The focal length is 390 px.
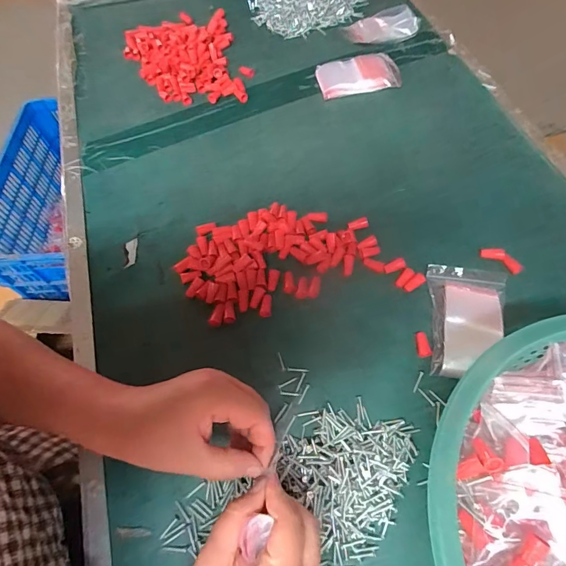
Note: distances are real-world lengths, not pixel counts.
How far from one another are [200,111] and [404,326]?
1.348 feet

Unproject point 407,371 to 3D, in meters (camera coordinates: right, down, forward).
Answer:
(0.115, 0.082, 0.363)

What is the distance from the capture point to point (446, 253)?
42.8 cm

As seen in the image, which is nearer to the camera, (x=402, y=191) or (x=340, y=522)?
(x=340, y=522)

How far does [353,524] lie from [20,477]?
24.3 centimetres

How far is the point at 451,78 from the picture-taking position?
56.3 cm

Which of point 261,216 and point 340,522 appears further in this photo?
point 261,216

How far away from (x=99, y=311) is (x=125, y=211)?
13.5 cm

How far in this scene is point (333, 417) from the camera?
34.4 cm

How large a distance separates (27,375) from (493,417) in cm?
33.1

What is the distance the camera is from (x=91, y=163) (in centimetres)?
51.6

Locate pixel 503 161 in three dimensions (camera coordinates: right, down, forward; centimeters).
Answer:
(27.7, -15.2, 49.0)

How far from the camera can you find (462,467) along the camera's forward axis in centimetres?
26.1

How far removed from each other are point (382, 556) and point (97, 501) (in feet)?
0.763

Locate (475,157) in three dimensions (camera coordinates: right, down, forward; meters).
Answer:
(0.244, -0.159, 0.496)

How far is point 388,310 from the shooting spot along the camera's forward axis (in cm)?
39.3

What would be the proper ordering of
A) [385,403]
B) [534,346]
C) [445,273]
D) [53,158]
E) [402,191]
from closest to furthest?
[534,346], [385,403], [445,273], [402,191], [53,158]

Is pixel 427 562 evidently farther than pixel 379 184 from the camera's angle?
No

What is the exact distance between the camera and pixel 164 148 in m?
0.526

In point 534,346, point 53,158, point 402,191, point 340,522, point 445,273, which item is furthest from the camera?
point 53,158

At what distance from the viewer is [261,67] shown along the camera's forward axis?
602 millimetres

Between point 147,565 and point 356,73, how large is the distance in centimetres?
61.0

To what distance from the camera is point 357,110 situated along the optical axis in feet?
1.786
